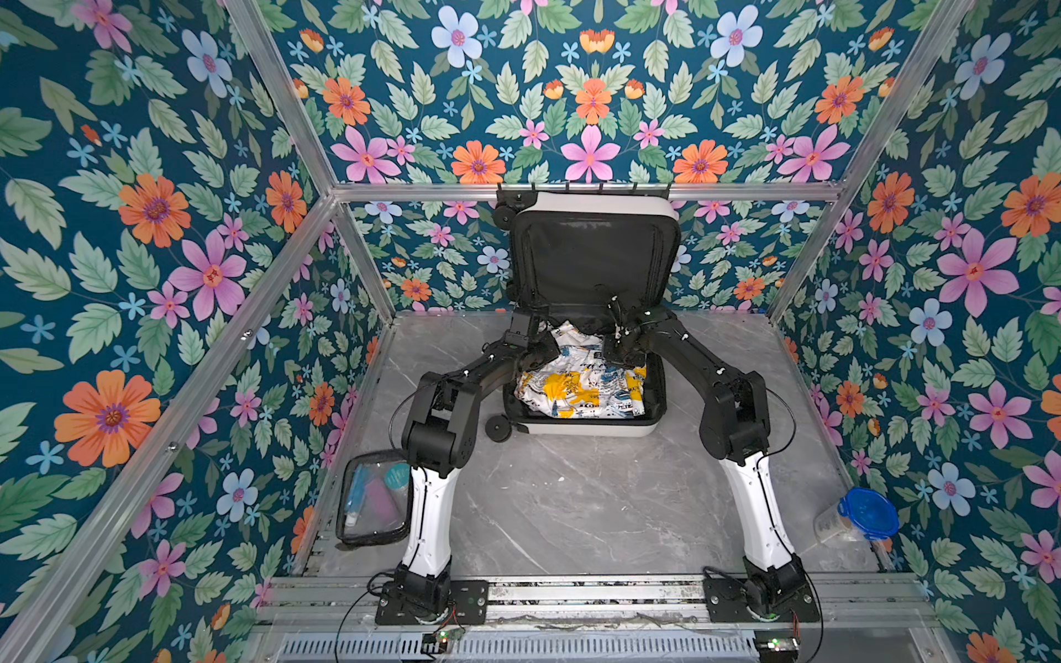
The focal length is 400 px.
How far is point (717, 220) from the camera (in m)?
1.03
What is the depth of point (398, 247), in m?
1.08
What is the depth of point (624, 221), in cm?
86.5
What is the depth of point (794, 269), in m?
1.12
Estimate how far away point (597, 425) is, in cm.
92.8
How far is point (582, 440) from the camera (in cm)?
96.5
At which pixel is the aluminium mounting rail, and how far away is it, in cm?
(287, 606), 76.3 cm
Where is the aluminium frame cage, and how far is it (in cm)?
(183, 409), 56.8 cm
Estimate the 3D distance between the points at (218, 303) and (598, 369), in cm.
74.3
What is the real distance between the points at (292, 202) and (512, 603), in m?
0.92
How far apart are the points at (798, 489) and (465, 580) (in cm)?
72.9
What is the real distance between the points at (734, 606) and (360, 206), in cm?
117.7
